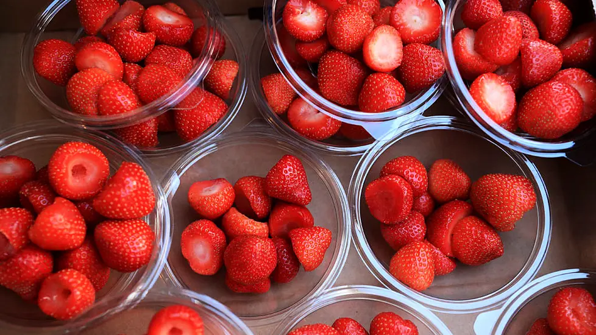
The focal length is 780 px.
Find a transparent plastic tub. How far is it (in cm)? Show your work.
Location: (234, 167)
Edges: (219, 138), (296, 303)
Span in pixels = √((296 - 219)² + (303 - 138)²) = 182 px
Physical span ≈ 11.2 cm
Distance = focal length × physical span / span in pixels = 780 × 11.2 / 182 = 48.0 cm
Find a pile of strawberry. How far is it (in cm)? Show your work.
Location: (445, 222)
Edges: (375, 218), (532, 207)
Span in pixels = √((532 - 375)² + (218 - 207)²) = 157 px
Physical span ≈ 9.5 cm
Distance = focal length × physical span / span in pixels = 780 × 9.5 / 157 = 47.2 cm
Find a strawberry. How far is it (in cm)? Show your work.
Location: (503, 199)
Edges: (470, 198), (535, 200)
Span in pixels = √((535 - 470)² + (200 - 198)²) = 65 px
Physical span ≈ 3.9 cm
Distance = focal length × physical span / span in pixels = 780 × 3.9 / 65 = 46.8 cm
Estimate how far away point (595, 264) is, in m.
0.486
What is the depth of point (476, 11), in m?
0.475
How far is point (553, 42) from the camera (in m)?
0.478
